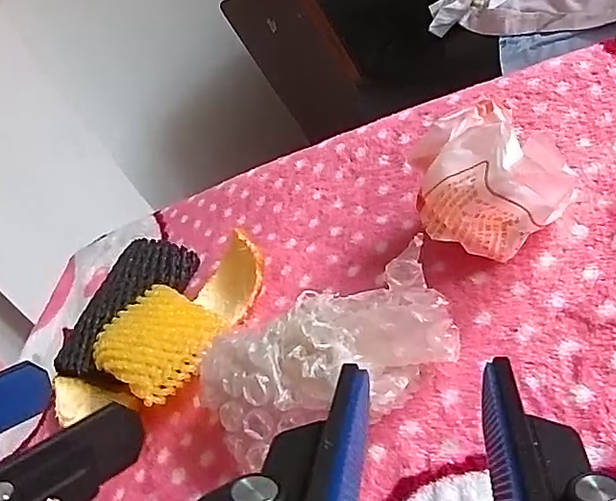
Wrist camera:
is the spot at (297, 229) more distant from the lens than the spot at (424, 415)
Answer yes or no.
yes
Which is more close to camera, the spot at (511, 479) or the spot at (392, 108)?
the spot at (511, 479)
I want to know how far the spot at (582, 271) is from the camera.
approximately 19 centimetres
In this picture, how far from the camera is the spot at (443, 384)?
approximately 20 centimetres
Estimate depth: the spot at (246, 387).
approximately 20 centimetres
Determine the distance from the spot at (443, 384) to the spot at (582, 271).
approximately 6 centimetres
